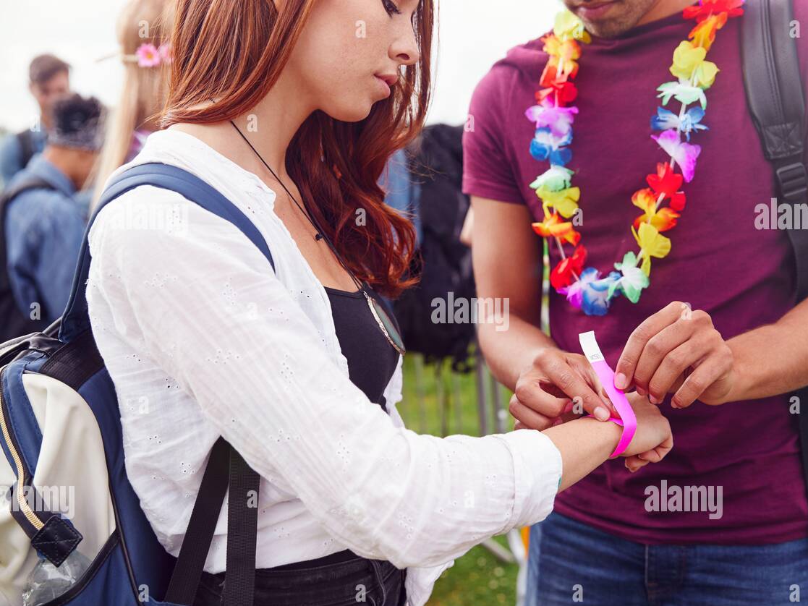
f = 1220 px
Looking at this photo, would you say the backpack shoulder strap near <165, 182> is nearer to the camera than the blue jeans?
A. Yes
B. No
A.
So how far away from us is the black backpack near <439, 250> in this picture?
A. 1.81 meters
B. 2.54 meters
B.
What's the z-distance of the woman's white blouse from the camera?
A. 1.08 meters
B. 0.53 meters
A.
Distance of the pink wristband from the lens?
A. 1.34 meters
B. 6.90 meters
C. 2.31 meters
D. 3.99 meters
A.
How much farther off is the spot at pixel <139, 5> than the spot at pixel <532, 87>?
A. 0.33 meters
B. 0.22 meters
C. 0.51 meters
C.
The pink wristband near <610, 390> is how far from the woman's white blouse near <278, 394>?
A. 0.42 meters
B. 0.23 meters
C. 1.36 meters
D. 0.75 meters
A.
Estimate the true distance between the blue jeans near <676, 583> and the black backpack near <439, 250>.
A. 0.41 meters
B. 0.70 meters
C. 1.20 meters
C.
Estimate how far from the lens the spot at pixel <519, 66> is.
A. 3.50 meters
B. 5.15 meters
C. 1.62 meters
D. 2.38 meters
C.
